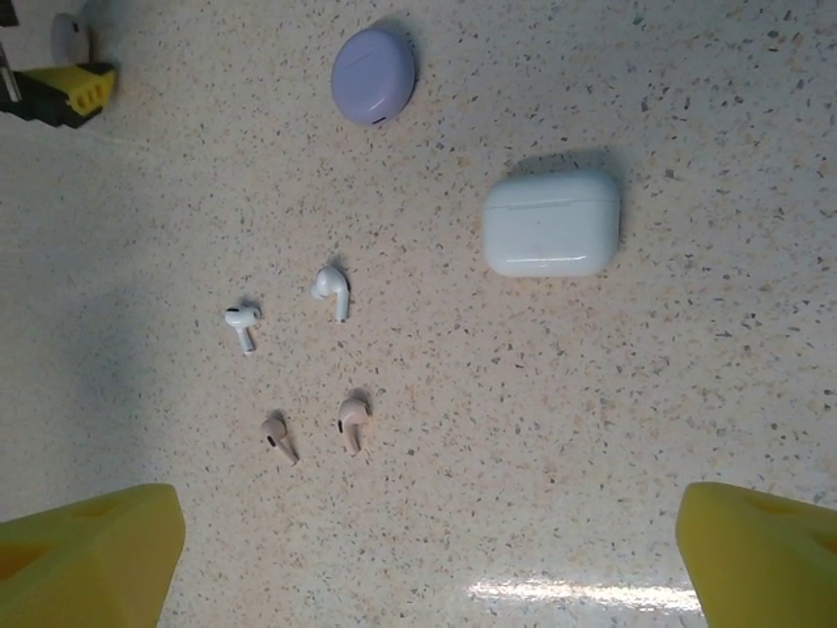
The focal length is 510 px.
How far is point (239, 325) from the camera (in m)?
0.331
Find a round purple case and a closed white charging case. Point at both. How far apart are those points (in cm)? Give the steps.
Round purple case: pixel (374, 75), depth ≈ 26.2 cm
Closed white charging case: pixel (552, 225), depth ≈ 21.3 cm
Offset in the image plane ≈ 11.7 cm
Depth offset = 26.2 − 21.3 = 4.9 cm
Straight-line distance = √(offset in the image plane² + depth offset²) = √(11.7² + 4.9²) = 12.7 cm
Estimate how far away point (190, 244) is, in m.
0.374
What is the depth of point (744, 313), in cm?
19.5
